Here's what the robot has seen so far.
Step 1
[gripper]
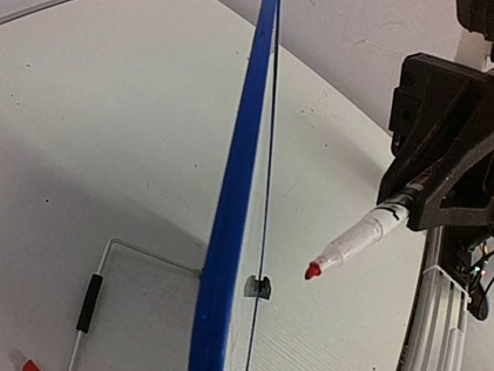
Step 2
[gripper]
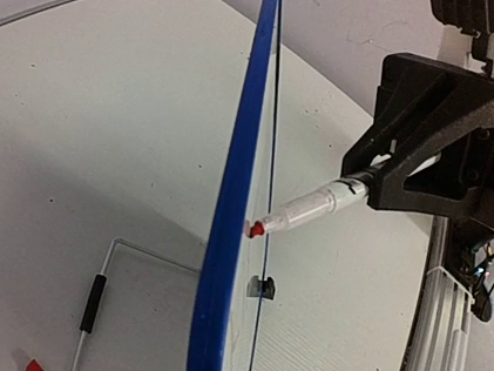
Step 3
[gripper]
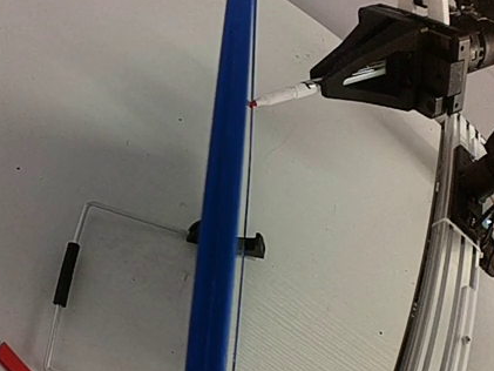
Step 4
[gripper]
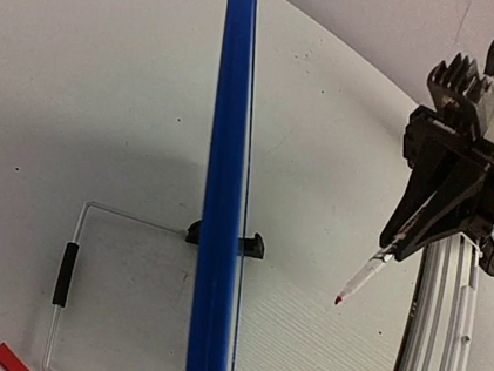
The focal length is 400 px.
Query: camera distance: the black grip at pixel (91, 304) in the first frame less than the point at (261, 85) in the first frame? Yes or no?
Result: no
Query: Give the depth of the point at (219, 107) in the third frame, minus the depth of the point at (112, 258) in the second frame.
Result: -28.9 cm
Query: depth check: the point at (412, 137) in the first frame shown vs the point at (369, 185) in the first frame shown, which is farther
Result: the point at (369, 185) in the first frame shown
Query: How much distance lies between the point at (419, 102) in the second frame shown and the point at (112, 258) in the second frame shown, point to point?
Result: 30.1 cm
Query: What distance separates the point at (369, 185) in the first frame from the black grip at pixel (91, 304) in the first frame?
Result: 46.9 cm
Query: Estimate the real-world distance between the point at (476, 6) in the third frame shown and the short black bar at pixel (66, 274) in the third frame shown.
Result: 39.8 cm
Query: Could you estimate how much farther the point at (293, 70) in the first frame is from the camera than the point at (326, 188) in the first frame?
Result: 16.5 cm
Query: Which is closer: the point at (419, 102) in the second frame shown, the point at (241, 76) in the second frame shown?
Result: the point at (419, 102) in the second frame shown
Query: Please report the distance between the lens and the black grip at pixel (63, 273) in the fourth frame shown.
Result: 29.0 cm
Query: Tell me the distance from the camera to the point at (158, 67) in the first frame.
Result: 56.0 cm
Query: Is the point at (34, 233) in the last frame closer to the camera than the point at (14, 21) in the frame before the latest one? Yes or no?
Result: yes
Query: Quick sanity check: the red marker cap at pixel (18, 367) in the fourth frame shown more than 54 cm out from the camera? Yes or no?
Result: no
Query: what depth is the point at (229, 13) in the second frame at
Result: 76.2 cm
